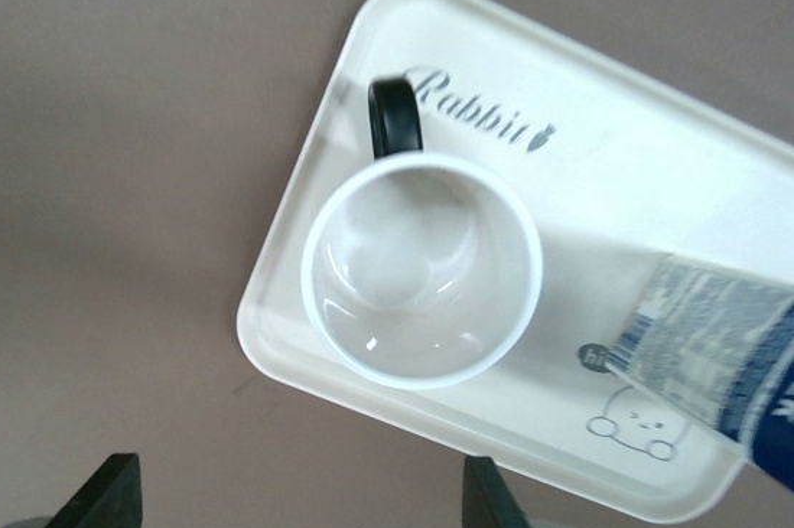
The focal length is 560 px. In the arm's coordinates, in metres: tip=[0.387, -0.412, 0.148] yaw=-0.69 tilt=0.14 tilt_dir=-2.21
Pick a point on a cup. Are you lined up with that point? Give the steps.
Cup: at (422, 271)
Spot straight below the gripper: (316, 325)
Gap right in the image: about 0.060 m
Gap up in the image: about 0.030 m
Image right, in the arm's axes = (cos(yaw), sin(yaw)) = (cos(-0.69), sin(-0.69)) = (0.771, -0.637)
Image up, in the arm's axes = (-sin(yaw), cos(yaw)) = (0.637, 0.771)
Move = gap right * image right + gap up * image up = 0.060 * (0.771, -0.637) + 0.030 * (0.637, 0.771) = (0.065, -0.015) m
New position = tip + move = (0.387, -0.412) + (0.065, -0.015) = (0.452, -0.427) m
Distance to move = sqrt(0.065^2 + (-0.015)^2) = 0.067 m
Lined up (within 0.02 m)? 0.067 >= 0.02, so no
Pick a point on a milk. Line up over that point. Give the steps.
Milk: at (729, 358)
Spot straight below the gripper: (316, 325)
Gap right in the image: about 0.174 m
Gap up in the image: about 0.010 m (as if seen from straight overhead; perspective puts the point's pixel below the landing spot)
Image right, in the arm's axes = (cos(yaw), sin(yaw)) = (cos(-0.69), sin(-0.69)) = (0.771, -0.637)
Image up, in the arm's axes = (-sin(yaw), cos(yaw)) = (0.637, 0.771)
Move = gap right * image right + gap up * image up = 0.174 * (0.771, -0.637) + 0.010 * (0.637, 0.771) = (0.141, -0.103) m
New position = tip + move = (0.387, -0.412) + (0.141, -0.103) = (0.528, -0.515) m
Distance to move = sqrt(0.141^2 + (-0.103)^2) = 0.175 m
Lined up already (within 0.02 m)? 0.175 >= 0.02, so no
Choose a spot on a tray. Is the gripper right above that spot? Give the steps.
Tray: at (621, 199)
Spot straight below the gripper: (316, 325)
Gap right in the image: about 0.165 m
Gap up in the image: about 0.067 m
Image right, in the arm's axes = (cos(yaw), sin(yaw)) = (cos(-0.69), sin(-0.69)) = (0.771, -0.637)
Image up, in the arm's axes = (-sin(yaw), cos(yaw)) = (0.637, 0.771)
Move = gap right * image right + gap up * image up = 0.165 * (0.771, -0.637) + 0.067 * (0.637, 0.771) = (0.170, -0.053) m
New position = tip + move = (0.387, -0.412) + (0.170, -0.053) = (0.557, -0.465) m
Distance to move = sqrt(0.170^2 + (-0.053)^2) = 0.178 m
Lined up (within 0.02 m)? 0.178 >= 0.02, so no
